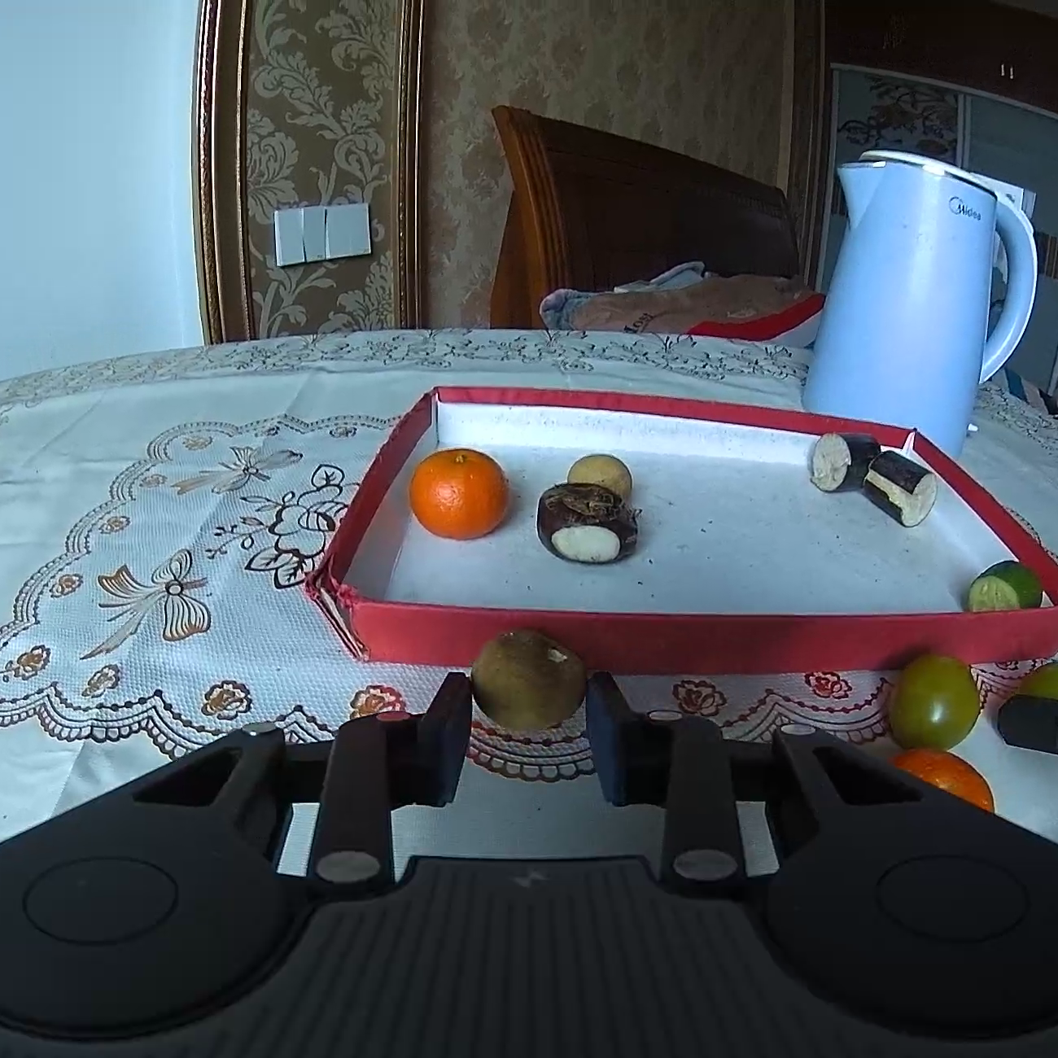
[request] I want a half-size crop that includes the part of the red tray at pixel (706,637). Which half do I discard, left or right?
[reply] left
[request] Is the sign of range_to(the brown round fruit at pixel (529,679)) minus range_to(the small tan round fruit at pixel (600,474)) positive or negative?
[reply] negative
[request] In a NumPy image array indexed as img[row, col] with row 0 at the top, is the row index of the small tan round fruit at pixel (600,474) larger than that of the brown round fruit at pixel (529,679)?
[reply] no
